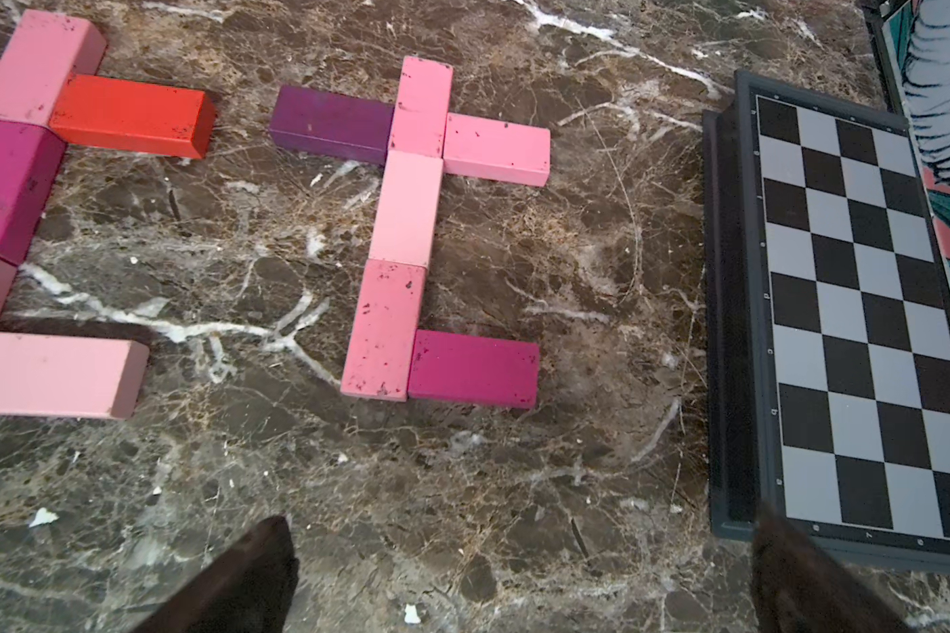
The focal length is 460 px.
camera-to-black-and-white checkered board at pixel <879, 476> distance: 8.6 in
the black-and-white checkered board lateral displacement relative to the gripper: right by 6.7 in
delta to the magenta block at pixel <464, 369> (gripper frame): left by 1.1 in, down by 1.8 in, forward by 4.4 in
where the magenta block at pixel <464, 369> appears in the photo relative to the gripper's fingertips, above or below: above
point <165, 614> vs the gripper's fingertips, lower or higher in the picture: lower
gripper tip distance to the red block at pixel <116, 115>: 10.3 in
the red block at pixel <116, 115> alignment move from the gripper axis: left by 7.7 in, up by 2.2 in
